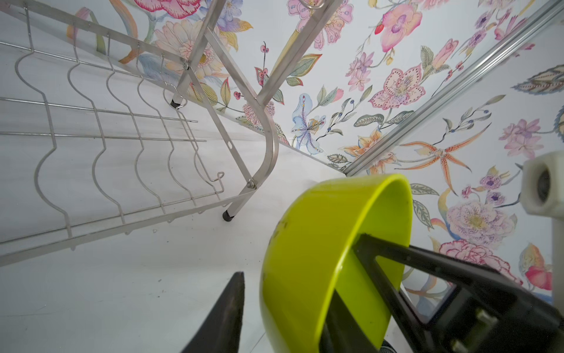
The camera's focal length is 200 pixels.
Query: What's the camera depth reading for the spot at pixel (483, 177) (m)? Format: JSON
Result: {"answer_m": 0.530}
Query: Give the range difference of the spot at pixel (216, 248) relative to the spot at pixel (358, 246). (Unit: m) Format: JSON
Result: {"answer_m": 0.117}
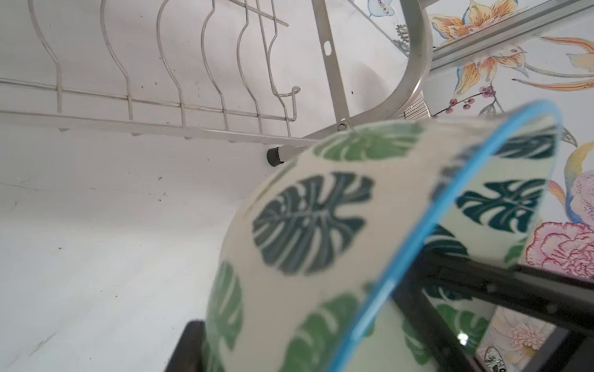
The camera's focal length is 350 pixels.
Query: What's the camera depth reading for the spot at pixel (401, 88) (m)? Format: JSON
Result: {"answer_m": 0.255}
